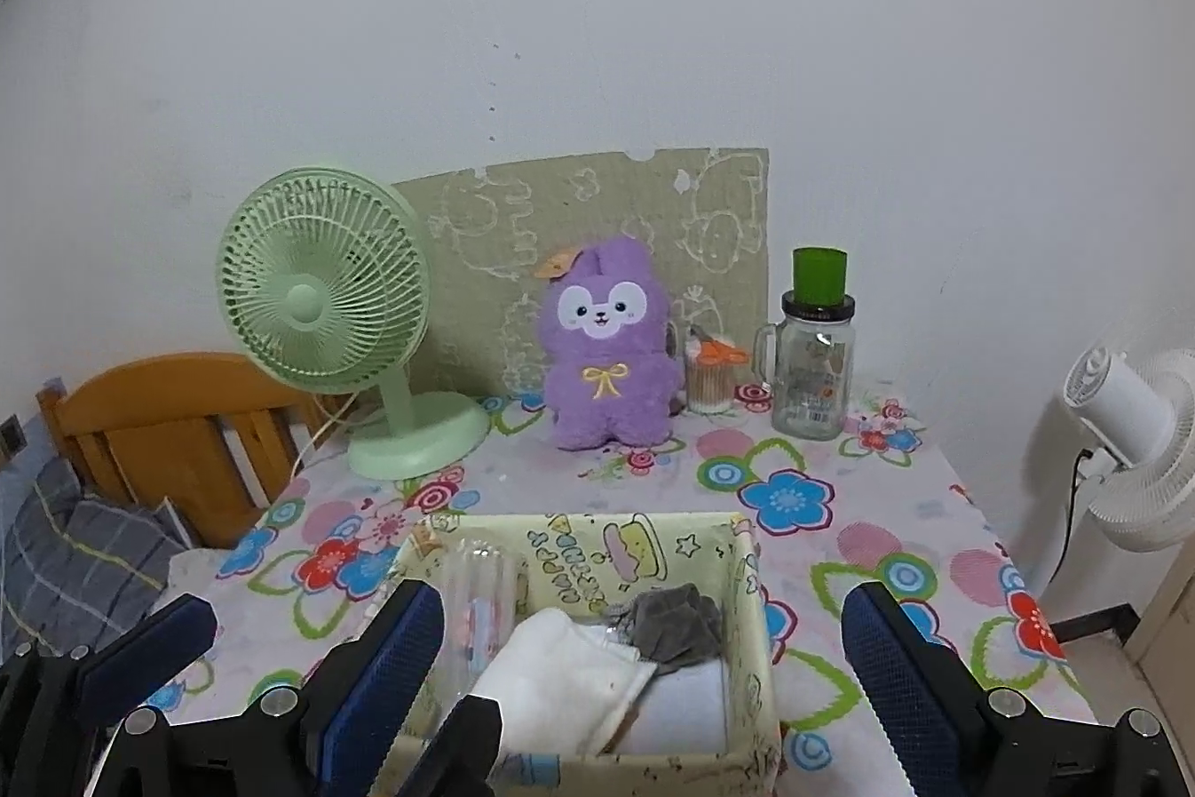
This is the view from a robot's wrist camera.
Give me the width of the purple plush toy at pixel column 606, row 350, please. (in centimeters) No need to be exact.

12 centimeters

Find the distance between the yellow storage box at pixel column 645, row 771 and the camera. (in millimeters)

172 millimeters

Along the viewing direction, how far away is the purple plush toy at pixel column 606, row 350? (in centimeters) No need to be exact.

52 centimeters

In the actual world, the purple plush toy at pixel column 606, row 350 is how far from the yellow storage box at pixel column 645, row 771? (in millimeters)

409 millimeters

